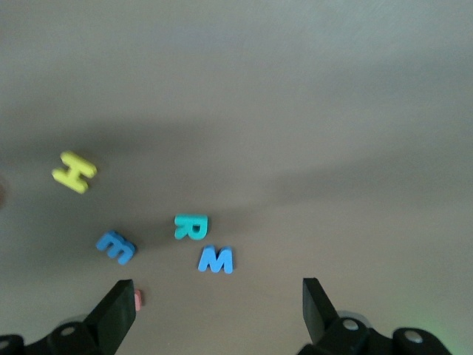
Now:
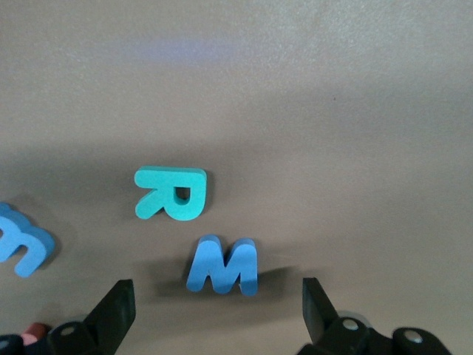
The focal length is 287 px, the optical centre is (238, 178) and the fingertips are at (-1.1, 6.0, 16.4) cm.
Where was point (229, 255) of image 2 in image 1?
[218, 254]
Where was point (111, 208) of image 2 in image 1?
[163, 234]
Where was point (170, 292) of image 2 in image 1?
[190, 272]
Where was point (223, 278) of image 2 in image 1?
[216, 265]
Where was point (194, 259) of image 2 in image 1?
[202, 256]
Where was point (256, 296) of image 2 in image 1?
[232, 273]
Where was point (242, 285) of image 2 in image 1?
[225, 268]
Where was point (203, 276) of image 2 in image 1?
[206, 264]
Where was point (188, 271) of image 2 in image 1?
[199, 262]
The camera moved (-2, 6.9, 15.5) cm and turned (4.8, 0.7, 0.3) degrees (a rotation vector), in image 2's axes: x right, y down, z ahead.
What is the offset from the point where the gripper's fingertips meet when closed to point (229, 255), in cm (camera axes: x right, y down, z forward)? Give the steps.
Match in image 1: (218, 254)
Lens distortion: small
Without the rotation = (218, 254) rotated by (-4.8, -0.7, -0.3) degrees = (214, 281)
Parallax in y = 281 − 255 = 26 px
Pixels from centre = 281 − 178 = 103 px
Depth = (focal length × move down − pixels from centre × move ahead) / parallax = (287 × 6.9 − 103 × 15.5) / 26 = (1980.3 − 1596.5) / 26 = 383.8 / 26 = 14.8 cm
Right of the camera = (x − centre x) × depth / focal length = (229 − 238) × 14.8 / 287 = -0.5 cm
Down from the camera = (y − centre y) × depth / focal length = (255 − 178) × 14.8 / 287 = 4.0 cm
From the fingertips = (right, down, depth) − fingertips = (-0.5, 4.0, 14.8) − (-1.1, 6.0, 16.4) = (0.6, -2.0, -1.6) cm
If I closed now, would that point be between the fingertips? no
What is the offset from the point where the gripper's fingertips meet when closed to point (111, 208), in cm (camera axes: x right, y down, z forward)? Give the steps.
Match in image 1: (163, 234)
Lens distortion: small
Without the rotation = (163, 234) rotated by (-4.8, -0.7, -0.3) degrees = (158, 260)
Parallax in y = 260 − 208 = 52 px
Pixels from centre = 260 − 178 = 82 px
Depth = (focal length × move down − pixels from centre × move ahead) / parallax = (287 × 6.9 − 82 × 15.5) / 52 = (1980.3 − 1271) / 52 = 709.3 / 52 = 13.6 cm
Right of the camera = (x − centre x) × depth / focal length = (111 − 238) × 13.6 / 287 = -6.0 cm
Down from the camera = (y − centre y) × depth / focal length = (208 − 178) × 13.6 / 287 = 1.4 cm
From the fingertips = (right, down, depth) − fingertips = (-6.0, 1.4, 13.6) − (-1.1, 6.0, 16.4) = (-4.9, -4.6, -2.8) cm
If I closed now, would that point be between the fingertips? no
